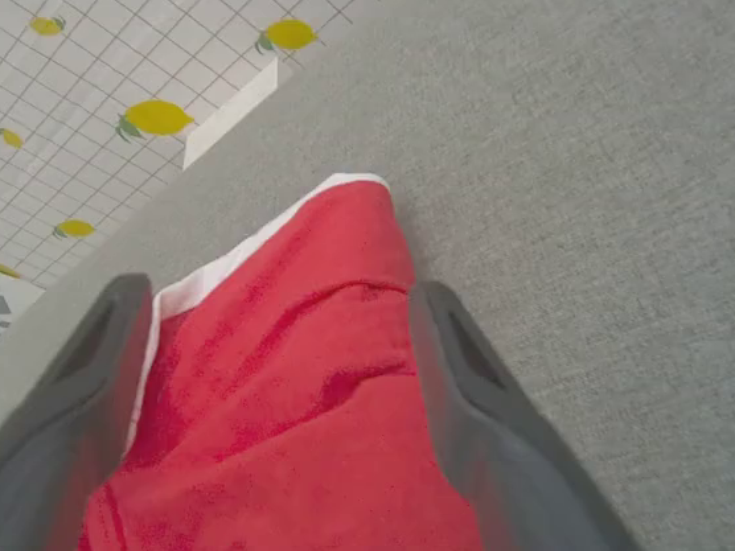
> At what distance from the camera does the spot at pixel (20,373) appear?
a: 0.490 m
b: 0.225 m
a
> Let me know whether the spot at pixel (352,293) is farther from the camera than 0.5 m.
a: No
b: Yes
a
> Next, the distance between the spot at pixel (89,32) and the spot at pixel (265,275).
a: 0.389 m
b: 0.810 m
b
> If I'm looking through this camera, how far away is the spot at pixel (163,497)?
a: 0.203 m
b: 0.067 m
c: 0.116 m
a
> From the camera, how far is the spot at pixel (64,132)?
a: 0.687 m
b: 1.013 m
b
